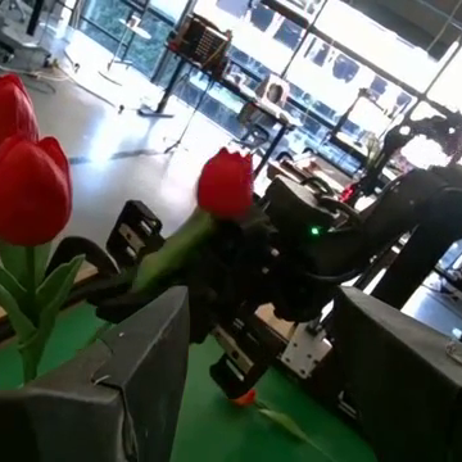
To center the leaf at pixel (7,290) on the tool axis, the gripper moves 12.0 centimetres left and 4.2 centimetres down.
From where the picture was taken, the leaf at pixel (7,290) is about 20.8 centimetres away.
